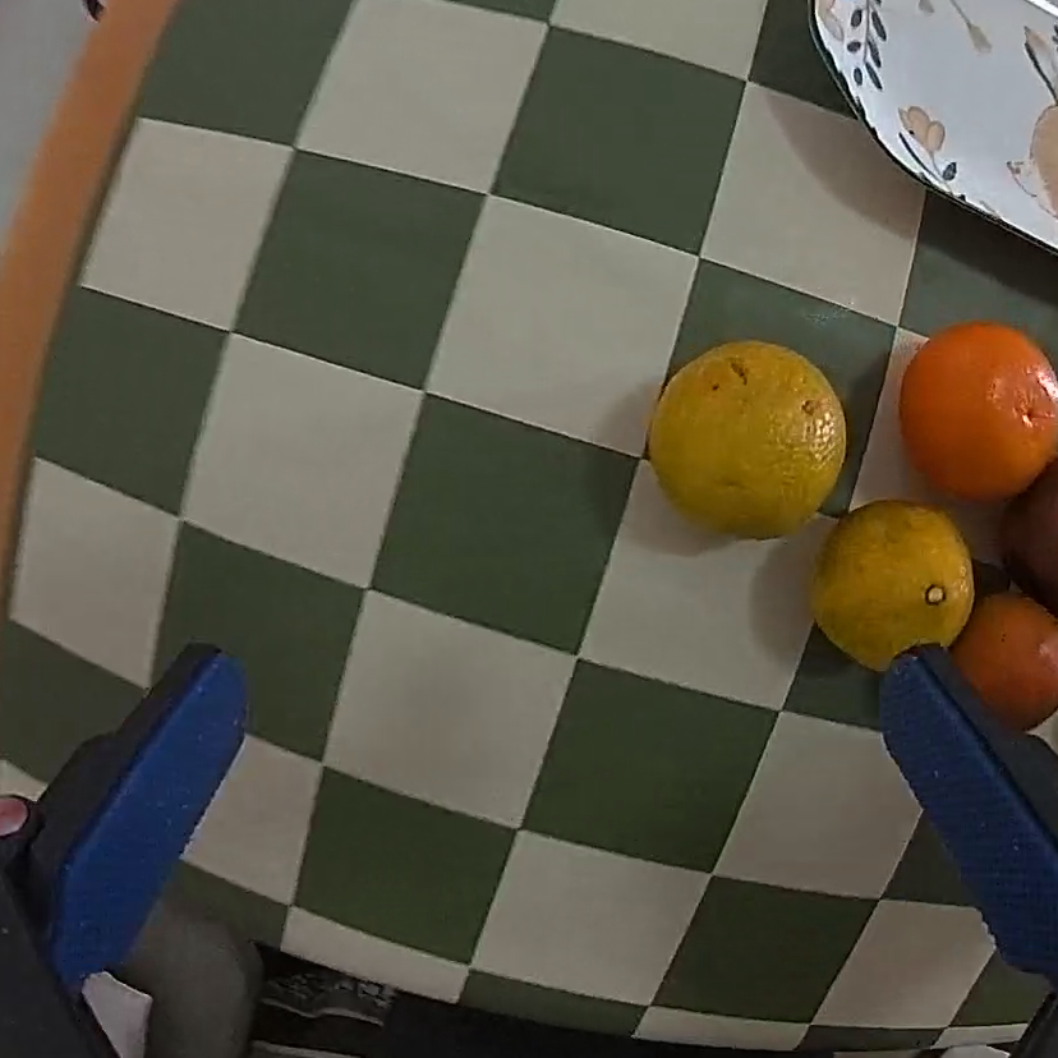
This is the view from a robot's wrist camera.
How broad is the yellow fruit? Tell me briefly.
Answer:
The yellow fruit: about 5.8 centimetres.
distance camera the yellow fruit
Tell me briefly.
Answer:
I'd say 21.4 centimetres.
